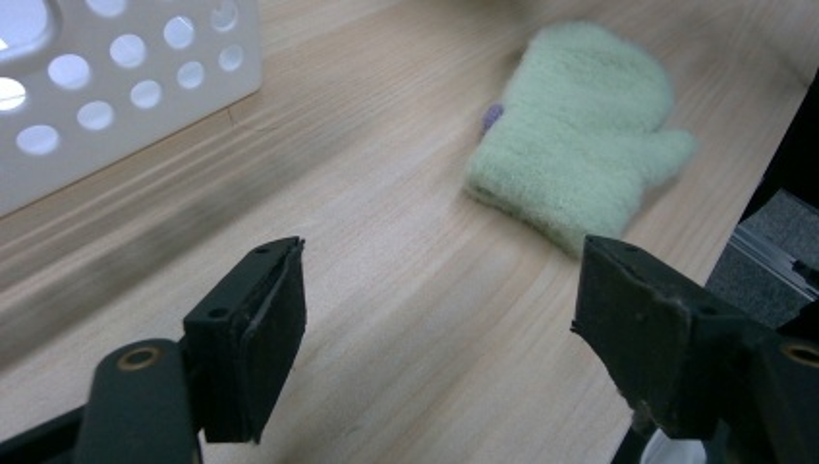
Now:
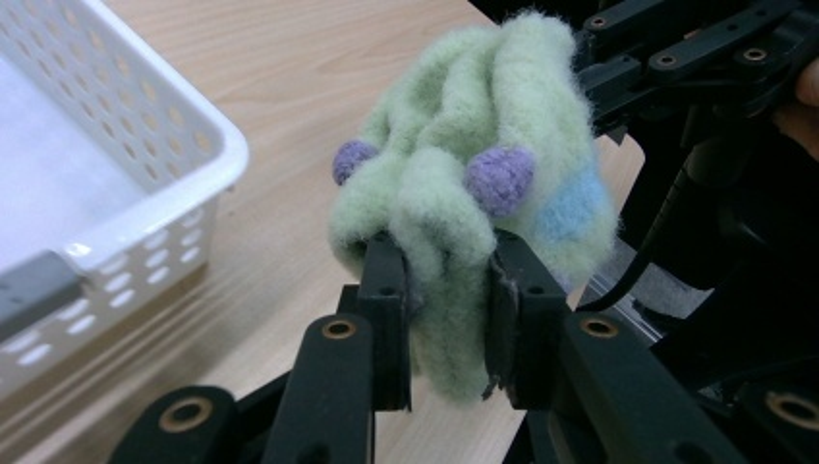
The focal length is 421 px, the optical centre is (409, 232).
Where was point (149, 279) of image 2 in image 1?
[182, 80]
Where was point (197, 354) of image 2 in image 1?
[245, 186]
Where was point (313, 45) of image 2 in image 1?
out of view
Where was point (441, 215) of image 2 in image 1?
moved
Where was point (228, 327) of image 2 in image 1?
[284, 160]
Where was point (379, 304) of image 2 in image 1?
on the gripper
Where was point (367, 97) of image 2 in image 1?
out of view
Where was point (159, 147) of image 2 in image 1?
out of view
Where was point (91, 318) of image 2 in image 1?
[108, 113]
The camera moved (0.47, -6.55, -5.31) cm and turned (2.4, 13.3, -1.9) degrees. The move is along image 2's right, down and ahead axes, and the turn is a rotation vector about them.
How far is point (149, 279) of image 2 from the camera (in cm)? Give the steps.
Match in image 1: (182, 80)
Lens distortion: small
With the camera's turn undone = (182, 80) rotated by (-2.4, -13.3, 1.9) degrees = (46, 65)
Parallax in y = 65 - 279 = -214 px
Pixels from centre = 65 - 232 = -167 px
Depth = (focal length · move down - pixels from centre · move ahead) / parallax = (421 · (-6.55) - (-167) · (-5.31)) / (-214) = (-2757.55 - 886.77) / (-214) = -3644.32 / (-214) = 17.0 cm
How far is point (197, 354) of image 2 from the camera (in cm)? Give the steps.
Match in image 1: (245, 186)
Lens distortion: small
With the camera's turn undone = (245, 186) rotated by (-2.4, -13.3, 1.9) degrees = (121, 191)
Parallax in y = 191 - 354 = -163 px
Pixels from centre = 191 - 232 = -41 px
Depth = (focal length · move down - pixels from centre · move ahead) / parallax = (421 · (-6.55) - (-41) · (-5.31)) / (-163) = (-2757.55 - 217.71) / (-163) = -2975.26 / (-163) = 18.3 cm
